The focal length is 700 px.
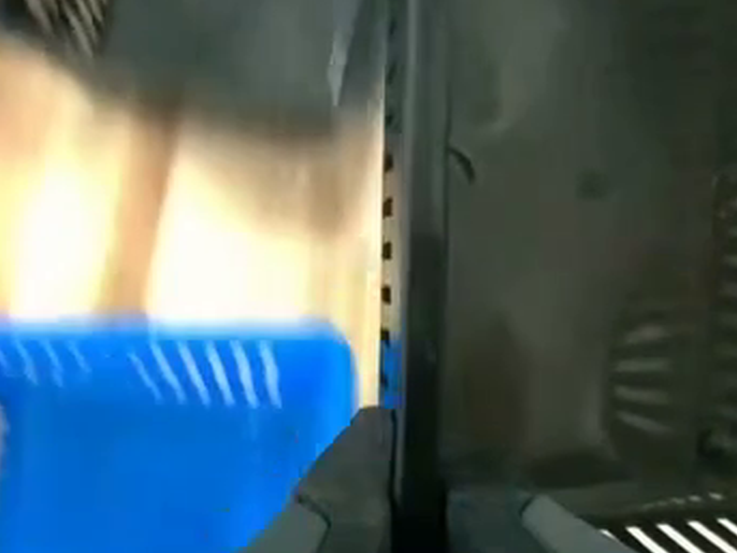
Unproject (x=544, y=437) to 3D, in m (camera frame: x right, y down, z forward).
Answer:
(0.039, 0.036, 0.153)

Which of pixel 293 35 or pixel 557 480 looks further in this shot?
pixel 293 35

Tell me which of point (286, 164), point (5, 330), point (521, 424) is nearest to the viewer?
point (521, 424)

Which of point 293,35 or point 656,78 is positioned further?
point 293,35

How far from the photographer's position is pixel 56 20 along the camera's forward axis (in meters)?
0.24

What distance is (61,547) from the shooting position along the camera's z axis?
0.20m

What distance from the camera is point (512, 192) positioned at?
5.95 inches

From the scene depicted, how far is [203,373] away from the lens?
211mm

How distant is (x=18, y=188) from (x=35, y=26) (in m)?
0.06

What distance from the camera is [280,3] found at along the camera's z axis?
26.1 cm

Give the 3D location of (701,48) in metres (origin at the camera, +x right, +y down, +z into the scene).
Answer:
(0.078, -0.054, 0.171)

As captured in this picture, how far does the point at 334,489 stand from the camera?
7.4cm

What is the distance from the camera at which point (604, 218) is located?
0.525 ft

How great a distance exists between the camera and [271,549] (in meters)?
0.06

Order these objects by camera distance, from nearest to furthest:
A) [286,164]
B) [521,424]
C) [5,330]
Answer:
[521,424] < [5,330] < [286,164]

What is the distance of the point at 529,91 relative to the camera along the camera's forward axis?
0.15m

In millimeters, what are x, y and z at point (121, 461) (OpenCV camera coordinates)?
(-78, 59, 214)

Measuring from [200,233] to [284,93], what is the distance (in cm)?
5.9

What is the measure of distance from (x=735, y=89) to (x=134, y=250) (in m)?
0.18

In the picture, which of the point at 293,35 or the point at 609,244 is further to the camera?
the point at 293,35

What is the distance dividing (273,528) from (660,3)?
153 millimetres

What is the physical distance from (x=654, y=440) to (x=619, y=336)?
0.03 metres
